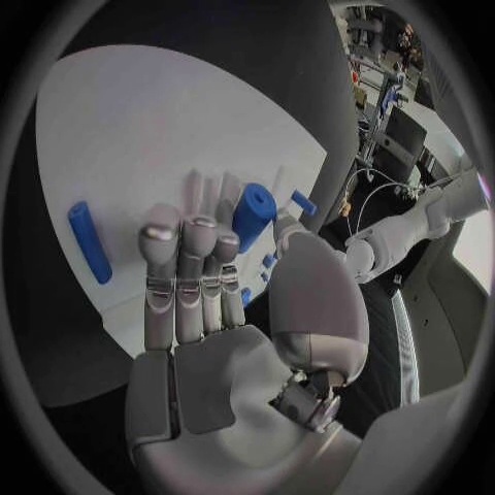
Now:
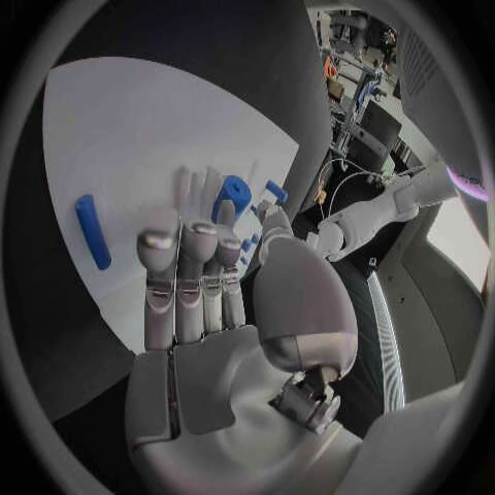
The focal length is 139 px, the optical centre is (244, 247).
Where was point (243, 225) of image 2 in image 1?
[267, 238]
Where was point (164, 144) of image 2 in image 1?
[171, 144]
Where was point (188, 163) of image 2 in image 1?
[200, 167]
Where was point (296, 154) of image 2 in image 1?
[324, 161]
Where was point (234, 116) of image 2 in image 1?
[255, 113]
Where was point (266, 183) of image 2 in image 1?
[292, 193]
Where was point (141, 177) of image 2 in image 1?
[145, 182]
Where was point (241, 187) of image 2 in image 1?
[265, 197]
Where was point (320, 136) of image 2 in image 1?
[347, 142]
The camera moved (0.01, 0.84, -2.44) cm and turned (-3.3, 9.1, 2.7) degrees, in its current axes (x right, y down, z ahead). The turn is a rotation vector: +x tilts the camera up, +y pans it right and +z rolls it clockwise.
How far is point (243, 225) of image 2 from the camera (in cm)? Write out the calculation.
Same point in image 1: (267, 238)
Lens distortion: small
Corrected for the turn = (267, 238) rotated by (3.3, -9.1, -2.7) degrees = (244, 230)
Disparity in y = 230 - 225 = 5 px, too small to triangulate
Depth ~ 27.9 cm
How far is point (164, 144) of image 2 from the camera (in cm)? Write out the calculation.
Same point in image 1: (171, 144)
Lens distortion: too large to triangulate
Depth ~ 9.0 cm
